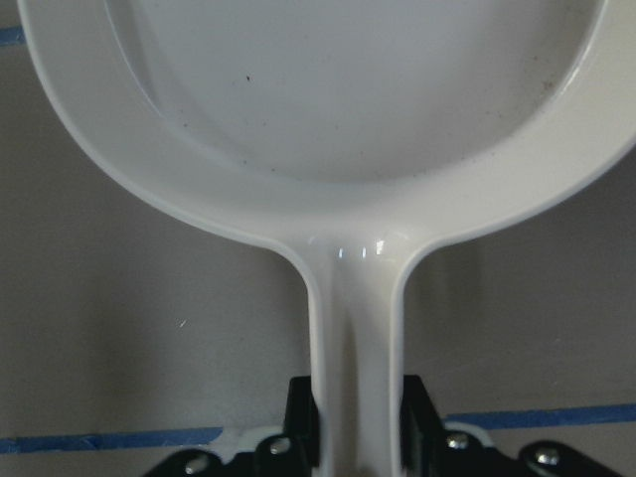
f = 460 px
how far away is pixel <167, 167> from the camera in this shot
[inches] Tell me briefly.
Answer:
Roughly 6.5 inches from the viewpoint.
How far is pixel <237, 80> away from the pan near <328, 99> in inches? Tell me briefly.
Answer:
About 1.6 inches.
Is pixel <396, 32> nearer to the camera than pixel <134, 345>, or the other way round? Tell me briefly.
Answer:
Pixel <396, 32> is nearer the lens.
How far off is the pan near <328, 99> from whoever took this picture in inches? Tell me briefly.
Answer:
7.8 inches, roughly.
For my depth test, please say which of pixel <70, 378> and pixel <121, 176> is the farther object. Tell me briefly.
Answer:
Pixel <70, 378> lies farther out.
